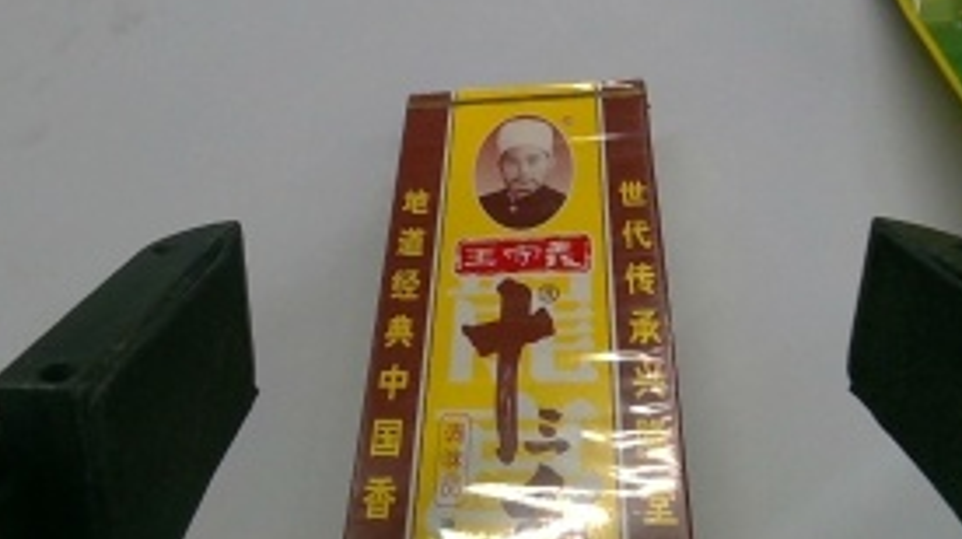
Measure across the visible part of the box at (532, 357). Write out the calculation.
Actual size ≈ 5.7 cm
Edge pixels: (372, 357), (673, 357)
Apparent size = 673 - 372 = 301 px
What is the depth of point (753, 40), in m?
0.22
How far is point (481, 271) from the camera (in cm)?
15.8
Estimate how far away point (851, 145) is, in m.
0.19
